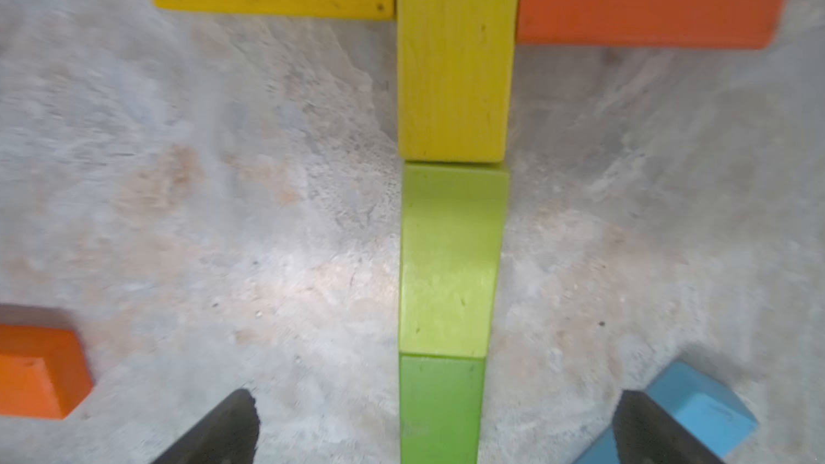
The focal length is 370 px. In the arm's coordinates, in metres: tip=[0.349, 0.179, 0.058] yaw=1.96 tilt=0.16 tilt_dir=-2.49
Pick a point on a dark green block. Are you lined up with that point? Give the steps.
Dark green block: pixel (442, 385)
Spot straight below the gripper: (441, 336)
Offset right in the image ≈ 0.000 m
Offset up in the image ≈ -0.021 m
Image right, in the arm's axes = (cos(yaw), sin(yaw)) = (cos(1.96), sin(1.96)) = (-0.379, 0.925)
Image up, in the arm's axes = (-sin(yaw), cos(yaw)) = (-0.925, -0.379)
Move = offset right × image right + offset up × image up = 0.000 × (-0.379, 0.925) + (-0.021) × (-0.925, -0.379) = (0.019, 0.008) m
Target = tip + move = (0.349, 0.179) + (0.019, 0.008) = (0.368, 0.187) m
Distance to move = √(0.019² + 0.008²) = 0.021 m
Lined up (within 0.02 m)? 0.021 ≥ 0.02, so no
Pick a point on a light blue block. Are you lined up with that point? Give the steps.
Light blue block: pixel (701, 403)
Spot straight below the gripper: (441, 336)
Offset right in the image ≈ 0.090 m
Offset up in the image ≈ -0.024 m
Image right, in the arm's axes = (cos(yaw), sin(yaw)) = (cos(1.96), sin(1.96)) = (-0.379, 0.925)
Image up, in the arm's axes = (-sin(yaw), cos(yaw)) = (-0.925, -0.379)
Move = offset right × image right + offset up × image up = 0.090 × (-0.379, 0.925) + (-0.024) × (-0.925, -0.379) = (-0.012, 0.092) m
Target = tip + move = (0.349, 0.179) + (-0.012, 0.092) = (0.337, 0.271) m
Distance to move = √((-0.012)² + 0.092²) = 0.093 m
Lined up (within 0.02 m)? 0.093 ≥ 0.02, so no
